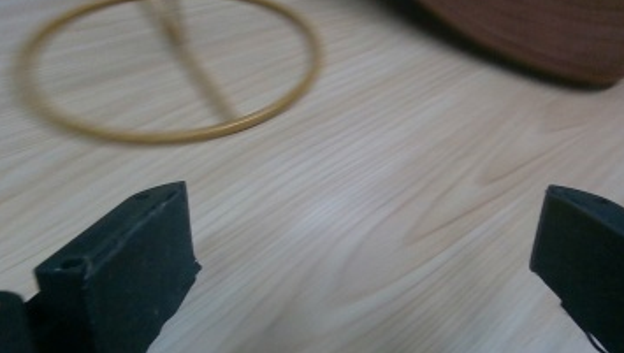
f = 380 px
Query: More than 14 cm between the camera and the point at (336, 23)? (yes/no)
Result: yes
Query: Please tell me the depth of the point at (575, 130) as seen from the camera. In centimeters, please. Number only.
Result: 19.2
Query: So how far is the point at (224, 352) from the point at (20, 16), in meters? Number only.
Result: 0.251
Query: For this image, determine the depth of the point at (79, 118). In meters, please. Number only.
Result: 0.176
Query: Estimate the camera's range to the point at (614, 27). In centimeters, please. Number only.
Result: 19.5
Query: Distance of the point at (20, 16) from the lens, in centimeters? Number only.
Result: 24.1
